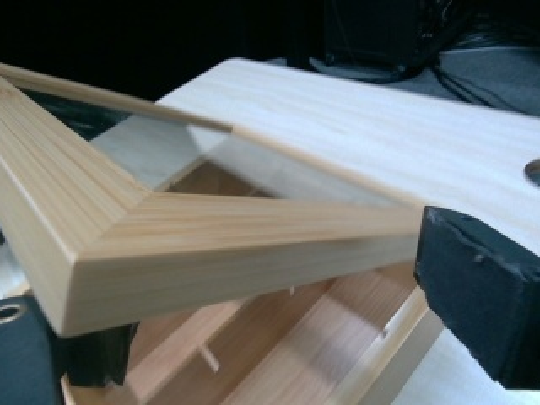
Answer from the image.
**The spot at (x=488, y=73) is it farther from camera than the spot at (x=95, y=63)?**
Yes

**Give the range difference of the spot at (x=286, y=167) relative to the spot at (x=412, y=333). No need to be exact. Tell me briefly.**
11 centimetres farther.

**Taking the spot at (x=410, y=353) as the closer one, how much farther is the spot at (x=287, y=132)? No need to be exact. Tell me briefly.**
By about 26 centimetres.

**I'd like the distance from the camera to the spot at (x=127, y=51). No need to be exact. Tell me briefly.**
120 centimetres from the camera.

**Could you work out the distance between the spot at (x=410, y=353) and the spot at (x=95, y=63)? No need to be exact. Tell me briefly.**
I get 123 centimetres.

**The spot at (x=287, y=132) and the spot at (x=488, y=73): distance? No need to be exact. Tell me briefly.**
About 147 centimetres apart.

